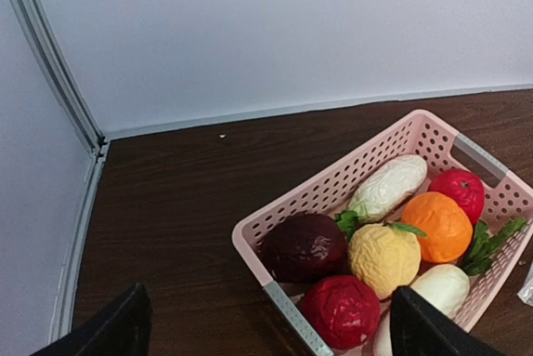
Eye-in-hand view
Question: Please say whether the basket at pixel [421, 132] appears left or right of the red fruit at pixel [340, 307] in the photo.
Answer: right

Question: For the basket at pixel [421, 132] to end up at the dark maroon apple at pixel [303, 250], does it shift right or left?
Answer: left

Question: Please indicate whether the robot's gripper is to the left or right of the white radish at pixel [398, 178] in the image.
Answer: left

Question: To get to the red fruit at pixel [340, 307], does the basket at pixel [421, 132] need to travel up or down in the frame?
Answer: down

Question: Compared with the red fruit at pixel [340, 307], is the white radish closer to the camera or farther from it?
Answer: farther

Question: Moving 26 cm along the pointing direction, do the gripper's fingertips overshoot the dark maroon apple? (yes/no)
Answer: yes

